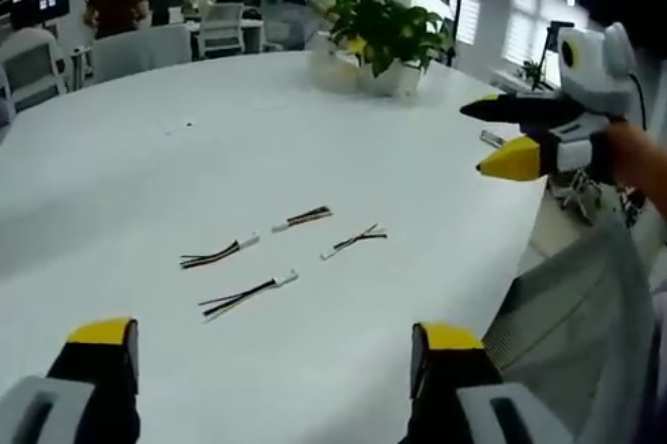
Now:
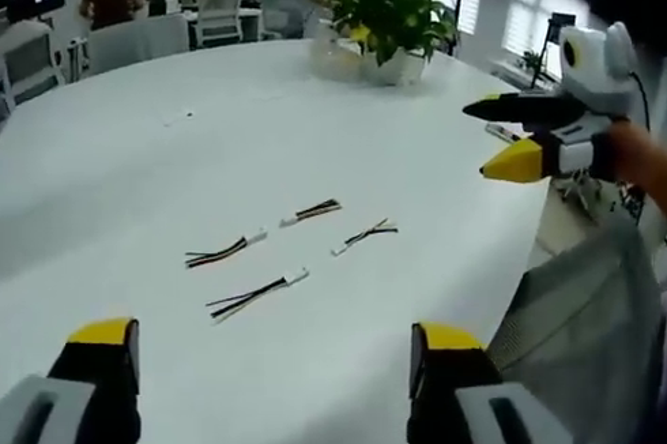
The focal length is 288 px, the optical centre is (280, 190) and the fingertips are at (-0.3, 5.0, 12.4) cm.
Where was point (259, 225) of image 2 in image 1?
[252, 230]
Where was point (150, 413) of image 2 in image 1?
[149, 413]
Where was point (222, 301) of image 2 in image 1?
[213, 301]
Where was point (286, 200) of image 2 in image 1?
[279, 207]
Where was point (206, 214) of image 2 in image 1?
[201, 219]
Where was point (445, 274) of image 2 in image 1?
[437, 278]
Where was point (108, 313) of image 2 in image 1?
[107, 314]
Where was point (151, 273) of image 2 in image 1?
[148, 274]
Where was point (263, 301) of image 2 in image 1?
[253, 302]
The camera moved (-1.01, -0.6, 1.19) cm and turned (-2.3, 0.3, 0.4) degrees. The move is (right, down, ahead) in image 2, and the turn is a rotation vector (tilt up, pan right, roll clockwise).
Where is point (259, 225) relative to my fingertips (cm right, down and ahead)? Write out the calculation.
In image 1: (252, 230)
Lens distortion: small
Corrected for the turn = (252, 230) rotated by (2.3, -0.3, -0.4) degrees = (251, 218)
Parallax in x = 251 - 259 = -8 px, too small to triangulate
Depth by eye ≈ 32.3 cm
Right of the camera ≈ -2.5 cm
Down from the camera ≈ 4.0 cm
From the fingertips = (right, down, depth) - fingertips = (-2.5, 4.0, 32.3) - (-0.3, 5.0, 12.4) = (-2.2, -1.0, 19.9) cm
Is that point where the fingertips would close? no
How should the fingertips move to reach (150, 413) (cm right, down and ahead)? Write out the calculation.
In image 1: (149, 413)
Lens distortion: too large to triangulate
Depth by eye ≈ 15.7 cm
Right of the camera ≈ -10.2 cm
Down from the camera ≈ 17.4 cm
From the fingertips = (right, down, depth) - fingertips = (-10.2, 17.4, 15.7) - (-0.3, 5.0, 12.4) = (-9.9, 12.4, 3.3) cm
Is that point where the fingertips would close? no
